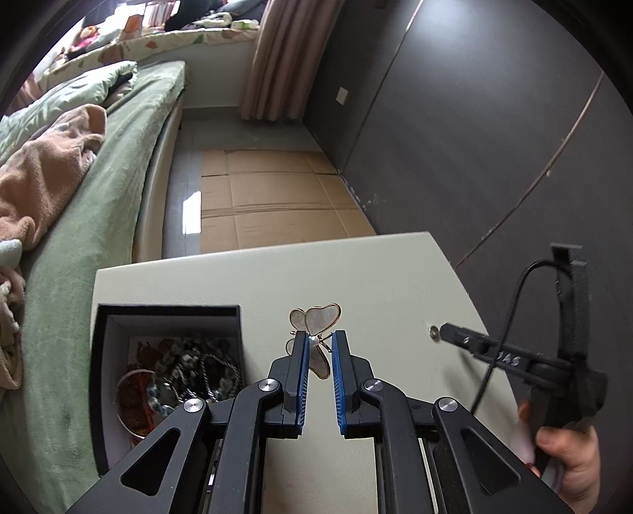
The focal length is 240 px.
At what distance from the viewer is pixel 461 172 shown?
58.0 centimetres

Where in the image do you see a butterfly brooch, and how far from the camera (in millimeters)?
(315, 330), 148 millimeters

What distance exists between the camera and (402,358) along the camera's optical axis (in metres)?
0.22

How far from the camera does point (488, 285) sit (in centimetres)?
55.9

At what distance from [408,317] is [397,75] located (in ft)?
3.09

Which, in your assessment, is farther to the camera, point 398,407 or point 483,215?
point 483,215

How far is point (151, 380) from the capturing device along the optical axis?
0.419ft

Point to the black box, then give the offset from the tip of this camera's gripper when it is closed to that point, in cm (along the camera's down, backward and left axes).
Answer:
(166, 312), offset (-1.1, -0.2, 9.7)

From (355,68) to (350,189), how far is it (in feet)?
2.13

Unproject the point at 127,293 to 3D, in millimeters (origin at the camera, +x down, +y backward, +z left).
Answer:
(17, -173, 175)

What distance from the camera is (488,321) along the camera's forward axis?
0.56 meters

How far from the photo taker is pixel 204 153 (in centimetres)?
101.2

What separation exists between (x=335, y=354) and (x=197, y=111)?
167.1cm

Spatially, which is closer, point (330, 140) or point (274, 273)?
point (274, 273)

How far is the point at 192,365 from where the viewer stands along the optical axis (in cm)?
13.8

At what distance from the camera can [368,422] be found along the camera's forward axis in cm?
6.7

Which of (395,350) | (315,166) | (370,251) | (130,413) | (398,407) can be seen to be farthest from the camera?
(315,166)

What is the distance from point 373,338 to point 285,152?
122.0 centimetres

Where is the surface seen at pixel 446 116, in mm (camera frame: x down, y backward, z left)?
(-492, -562, -397)
